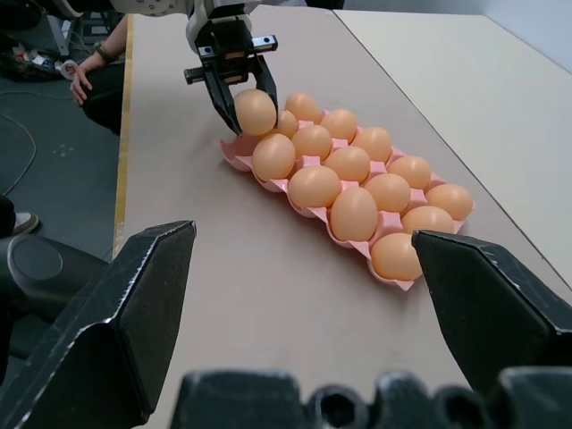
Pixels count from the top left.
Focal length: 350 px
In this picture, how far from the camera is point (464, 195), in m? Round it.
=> Approximately 0.32 m.
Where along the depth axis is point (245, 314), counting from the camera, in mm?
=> Approximately 259 mm.
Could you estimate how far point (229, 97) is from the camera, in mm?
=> Approximately 320 mm.
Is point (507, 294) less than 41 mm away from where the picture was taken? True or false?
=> False.
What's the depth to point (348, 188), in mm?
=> Approximately 305 mm.
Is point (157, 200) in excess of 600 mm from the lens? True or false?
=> False.
